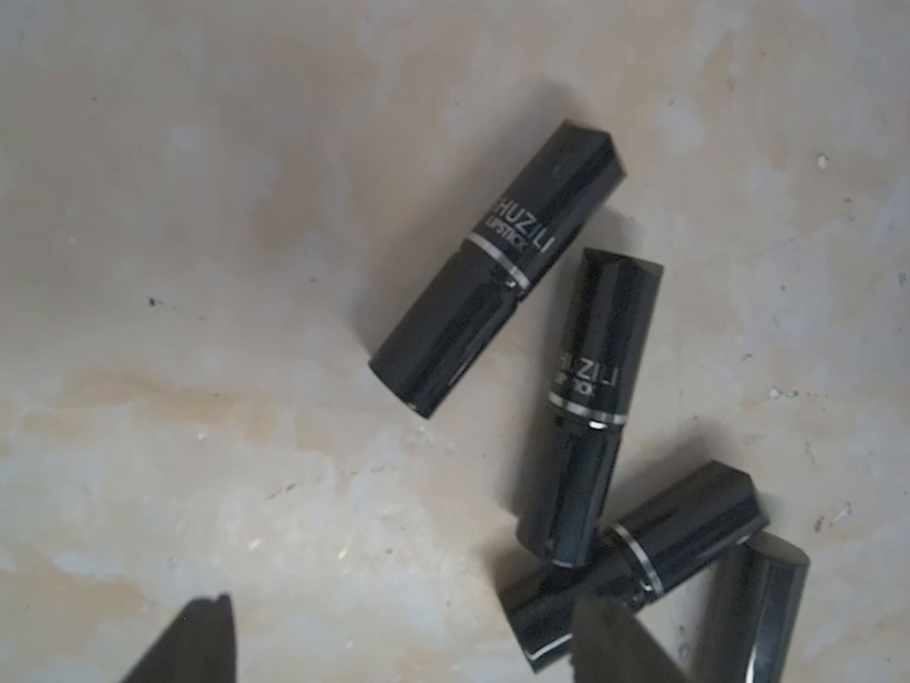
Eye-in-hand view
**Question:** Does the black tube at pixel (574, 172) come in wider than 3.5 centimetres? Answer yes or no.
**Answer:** No

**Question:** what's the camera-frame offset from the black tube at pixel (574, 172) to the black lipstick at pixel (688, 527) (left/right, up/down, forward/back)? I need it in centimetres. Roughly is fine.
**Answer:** Right 4 centimetres, down 9 centimetres, forward 2 centimetres

